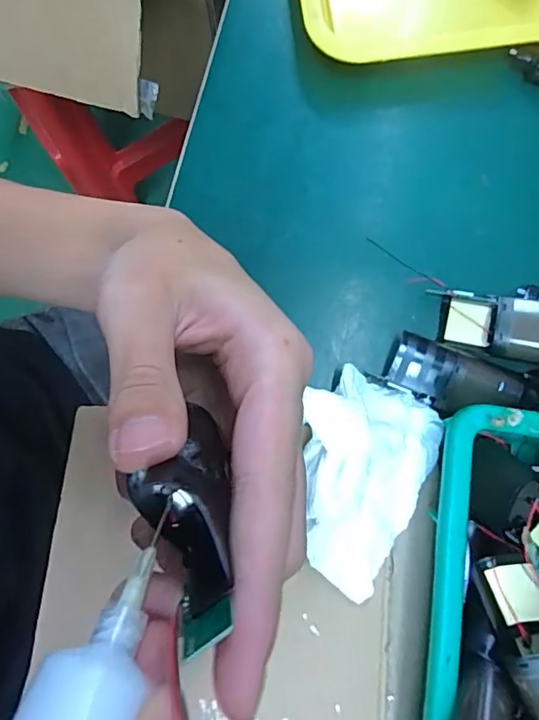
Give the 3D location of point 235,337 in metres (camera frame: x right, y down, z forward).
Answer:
(-0.010, -0.009, 0.165)

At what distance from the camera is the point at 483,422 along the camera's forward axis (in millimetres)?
276

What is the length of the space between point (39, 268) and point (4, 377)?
0.705 feet

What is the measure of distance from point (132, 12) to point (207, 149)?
0.321 ft

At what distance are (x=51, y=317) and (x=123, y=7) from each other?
0.29 metres

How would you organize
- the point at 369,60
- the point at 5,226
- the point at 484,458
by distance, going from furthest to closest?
1. the point at 369,60
2. the point at 484,458
3. the point at 5,226

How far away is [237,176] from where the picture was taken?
1.185 ft

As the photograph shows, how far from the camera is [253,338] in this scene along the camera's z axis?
0.16 meters

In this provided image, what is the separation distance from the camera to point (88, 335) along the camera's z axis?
47.9cm

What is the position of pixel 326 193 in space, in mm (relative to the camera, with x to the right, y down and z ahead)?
(39, -118, 348)

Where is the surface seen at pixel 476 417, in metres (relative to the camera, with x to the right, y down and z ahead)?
(0.106, 0.024, 0.278)

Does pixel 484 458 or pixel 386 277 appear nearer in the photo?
pixel 484 458

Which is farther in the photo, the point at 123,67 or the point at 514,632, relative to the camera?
the point at 123,67

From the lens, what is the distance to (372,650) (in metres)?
0.32

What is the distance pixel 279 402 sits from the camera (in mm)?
152

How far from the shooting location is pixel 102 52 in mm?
330

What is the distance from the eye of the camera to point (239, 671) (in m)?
0.12

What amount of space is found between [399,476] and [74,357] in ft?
0.99

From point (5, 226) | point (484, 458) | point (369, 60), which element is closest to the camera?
point (5, 226)

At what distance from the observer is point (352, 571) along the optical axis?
318mm

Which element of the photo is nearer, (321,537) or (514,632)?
(514,632)

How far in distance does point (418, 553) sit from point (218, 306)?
0.751 feet

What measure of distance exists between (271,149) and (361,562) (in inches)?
10.54
